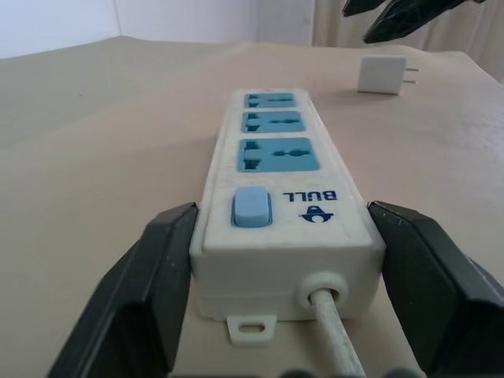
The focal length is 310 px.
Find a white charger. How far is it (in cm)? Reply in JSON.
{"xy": [380, 74], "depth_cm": 32.6}
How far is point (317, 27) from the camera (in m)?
1.179
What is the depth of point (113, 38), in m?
0.744
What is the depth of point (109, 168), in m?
0.204
